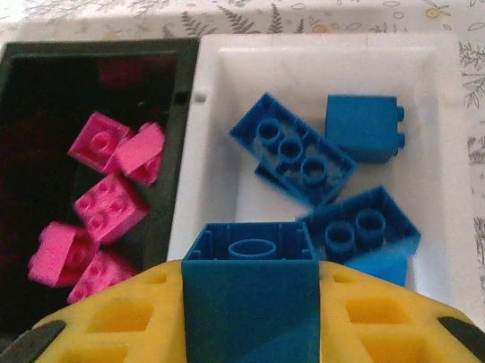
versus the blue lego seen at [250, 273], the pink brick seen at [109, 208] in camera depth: farther
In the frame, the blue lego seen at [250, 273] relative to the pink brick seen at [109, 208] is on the right.
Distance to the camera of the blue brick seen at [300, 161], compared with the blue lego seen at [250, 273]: farther.
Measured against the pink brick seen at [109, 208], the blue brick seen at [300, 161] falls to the right in the image.
